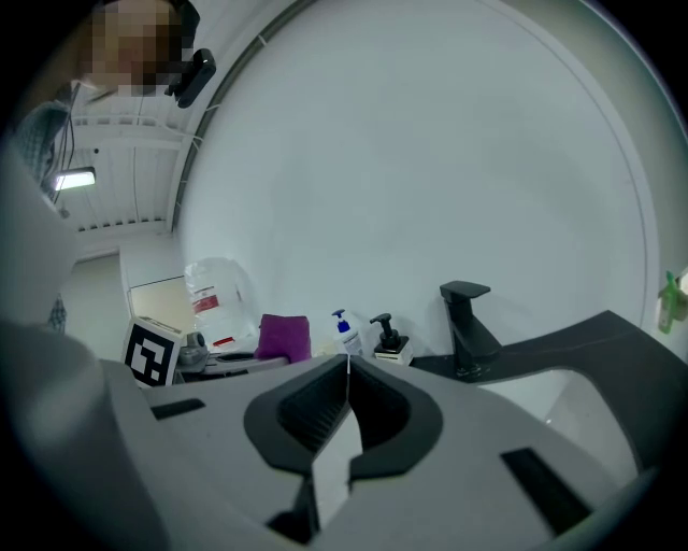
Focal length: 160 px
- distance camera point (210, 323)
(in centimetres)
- 64.1 cm
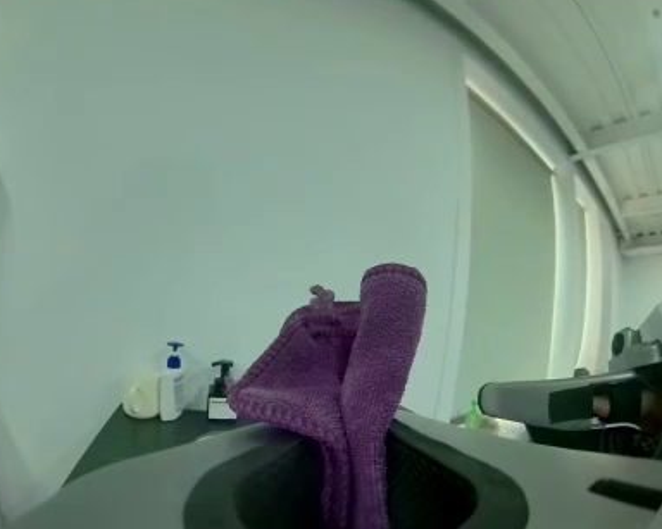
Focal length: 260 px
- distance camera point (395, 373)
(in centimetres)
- 8.7 cm
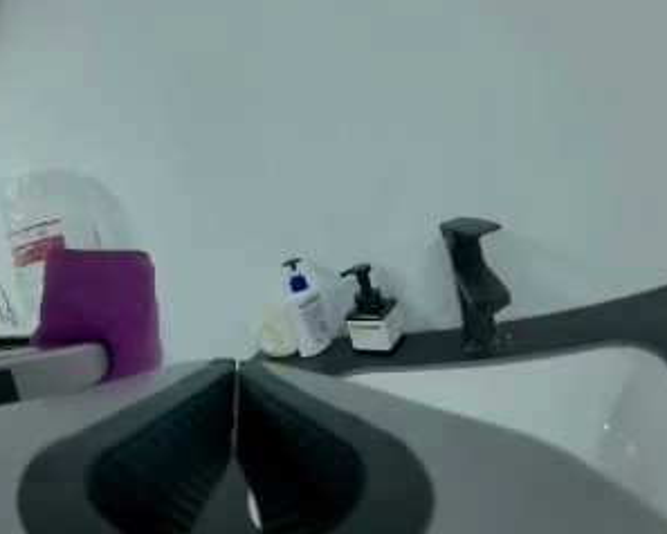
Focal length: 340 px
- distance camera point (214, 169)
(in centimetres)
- 65.1 cm
